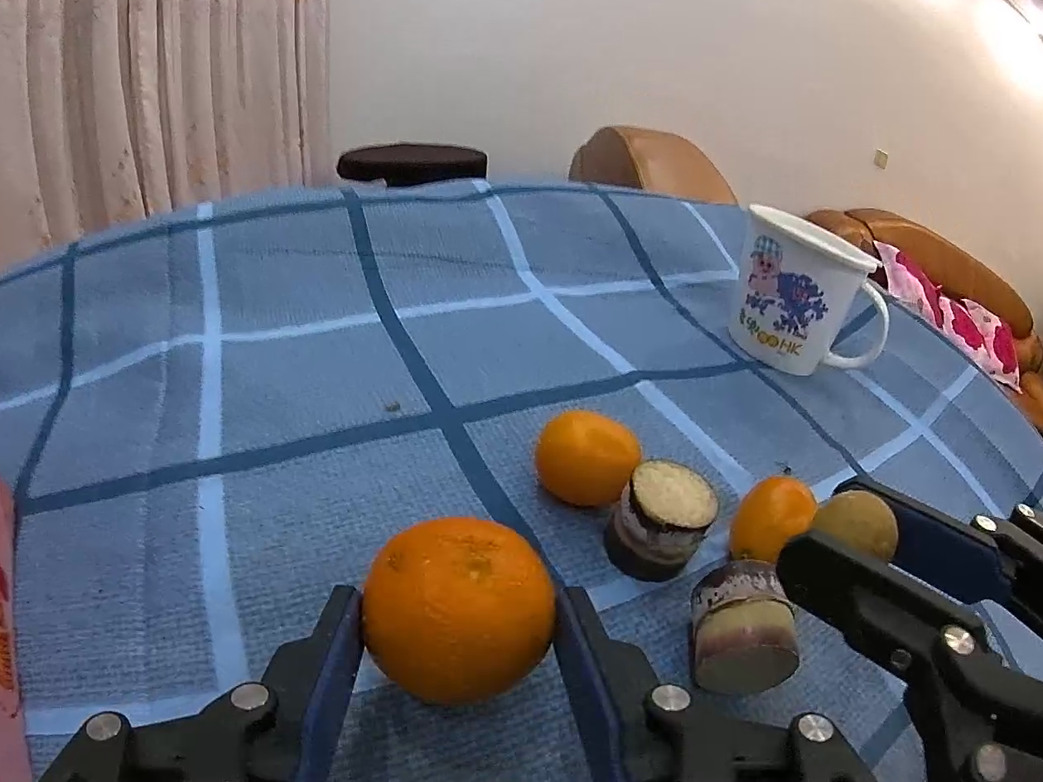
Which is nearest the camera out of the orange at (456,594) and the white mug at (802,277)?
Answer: The orange.
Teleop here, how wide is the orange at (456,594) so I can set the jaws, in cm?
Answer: Roughly 4.4 centimetres.
